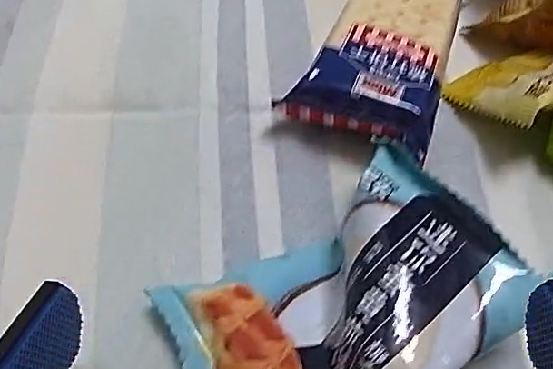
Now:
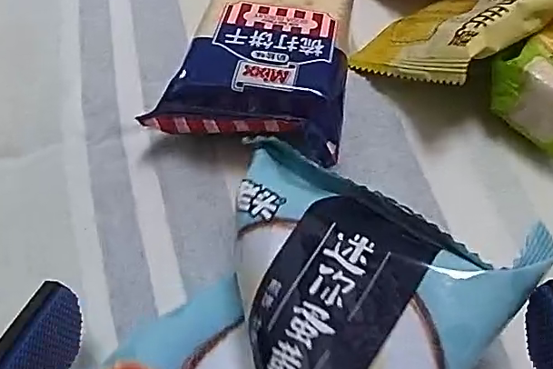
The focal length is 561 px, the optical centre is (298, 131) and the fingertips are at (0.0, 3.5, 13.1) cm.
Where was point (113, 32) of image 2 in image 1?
[247, 25]
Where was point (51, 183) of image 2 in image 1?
[184, 139]
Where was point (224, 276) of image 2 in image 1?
[321, 240]
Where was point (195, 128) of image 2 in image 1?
[315, 119]
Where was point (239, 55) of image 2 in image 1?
[359, 69]
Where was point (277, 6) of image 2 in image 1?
[393, 34]
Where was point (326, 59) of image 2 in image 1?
[427, 86]
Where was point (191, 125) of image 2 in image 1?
[312, 116]
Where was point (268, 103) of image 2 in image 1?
[377, 111]
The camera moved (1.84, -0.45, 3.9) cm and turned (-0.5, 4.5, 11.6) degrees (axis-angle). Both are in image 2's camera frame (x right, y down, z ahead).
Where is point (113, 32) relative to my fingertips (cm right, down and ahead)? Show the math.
In image 1: (247, 25)
Lens distortion: too large to triangulate
Depth ≈ 19.5 cm
Right of the camera ≈ -6.8 cm
Down from the camera ≈ -3.6 cm
Offset = (right, down, depth) - fingertips = (-6.8, -3.6, 19.5) - (0.0, 3.5, 13.1) = (-6.8, -7.1, 6.4) cm
Would closing now pinch that exact spot? no
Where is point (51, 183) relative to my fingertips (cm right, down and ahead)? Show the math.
In image 1: (184, 139)
Lens distortion: too large to triangulate
Depth ≈ 15.5 cm
Right of the camera ≈ -7.3 cm
Down from the camera ≈ 1.5 cm
Offset = (right, down, depth) - fingertips = (-7.3, 1.5, 15.5) - (0.0, 3.5, 13.1) = (-7.3, -2.0, 2.4) cm
Would closing now pinch that exact spot? no
